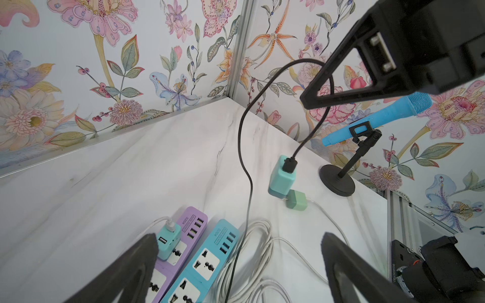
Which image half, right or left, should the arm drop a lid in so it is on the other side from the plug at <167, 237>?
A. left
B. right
B. right
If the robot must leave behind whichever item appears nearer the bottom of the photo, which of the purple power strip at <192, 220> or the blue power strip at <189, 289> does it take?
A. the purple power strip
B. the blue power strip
A. the purple power strip
